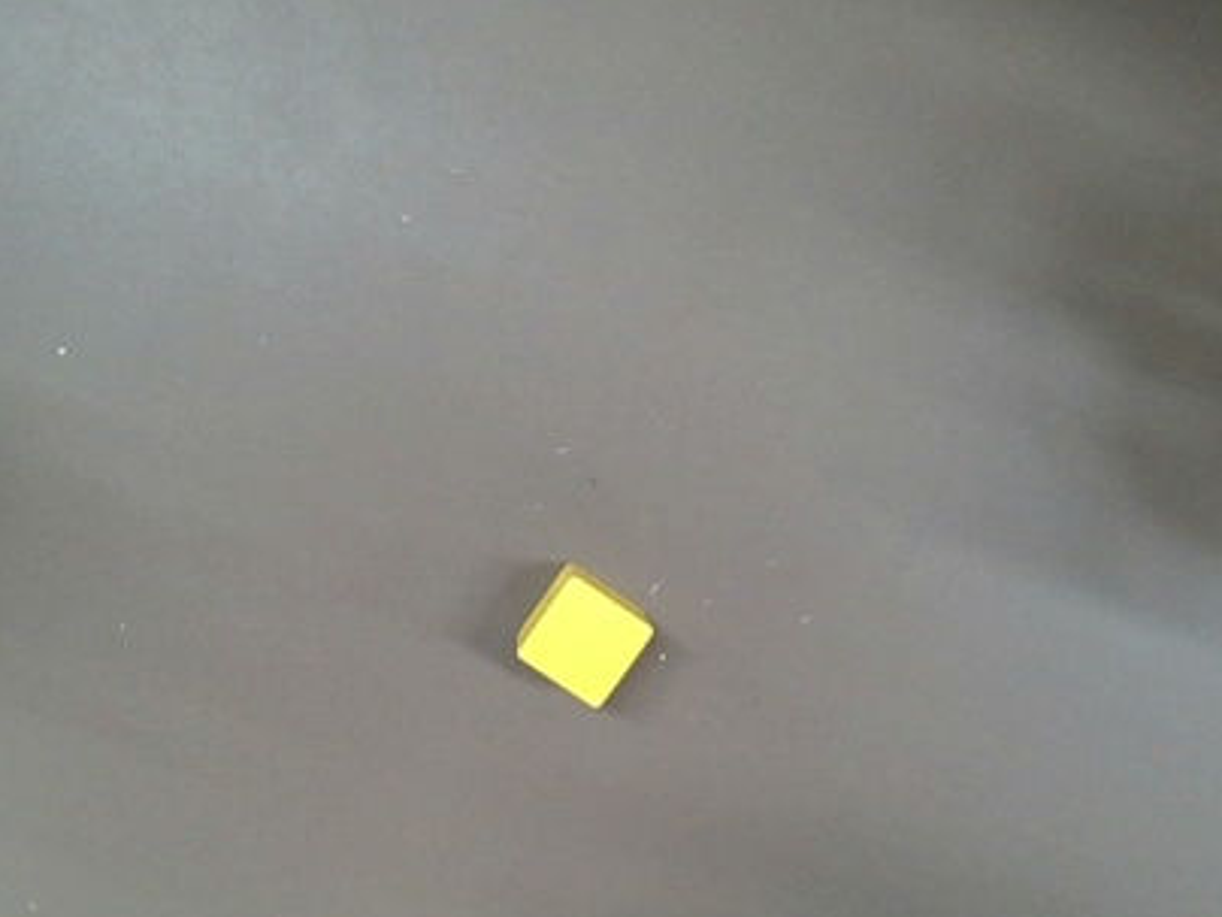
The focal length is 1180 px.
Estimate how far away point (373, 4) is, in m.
0.582
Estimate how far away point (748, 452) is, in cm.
60.9
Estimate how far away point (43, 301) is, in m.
0.608
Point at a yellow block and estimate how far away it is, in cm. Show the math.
Pixel: (588, 634)
Opposite edges: (540, 606), (629, 668)
Size in pixels = √((629 − 540)² + (668 − 606)²) = 108 px
Physical size ≈ 5.4 cm
Distance from the camera = focal length × physical size ÷ size in pixels = 1180 × 5.4 ÷ 108 = 59.0 cm
